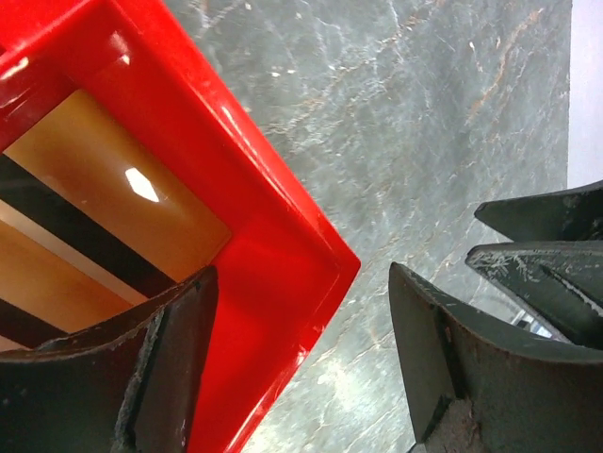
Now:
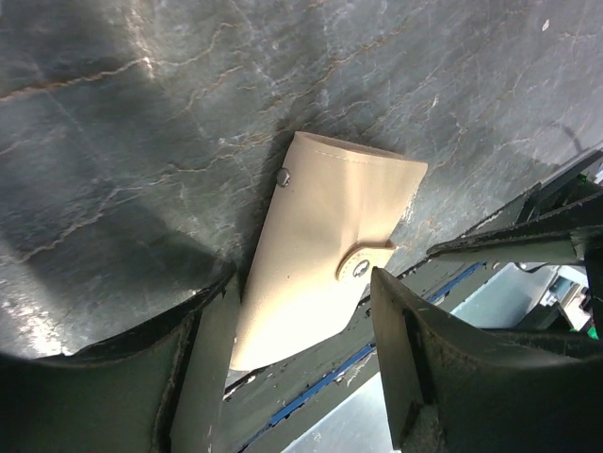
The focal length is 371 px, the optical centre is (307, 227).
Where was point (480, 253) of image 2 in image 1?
moved
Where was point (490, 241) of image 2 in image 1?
moved
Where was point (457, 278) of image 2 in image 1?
out of view
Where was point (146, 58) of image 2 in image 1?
out of view
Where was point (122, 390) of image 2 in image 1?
on the gripper
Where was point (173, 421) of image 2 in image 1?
on the gripper
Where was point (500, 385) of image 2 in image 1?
on the gripper
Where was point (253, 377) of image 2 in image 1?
out of view
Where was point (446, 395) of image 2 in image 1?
on the gripper
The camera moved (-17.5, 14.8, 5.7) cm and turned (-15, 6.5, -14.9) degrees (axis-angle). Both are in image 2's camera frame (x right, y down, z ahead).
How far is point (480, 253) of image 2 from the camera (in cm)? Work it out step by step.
Match in image 1: it moved, so can't triangulate
Depth by eye ~ 15.8 cm
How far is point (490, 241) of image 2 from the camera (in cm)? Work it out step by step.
Match in image 1: it moved, so can't triangulate
Depth by eye ~ 15.2 cm
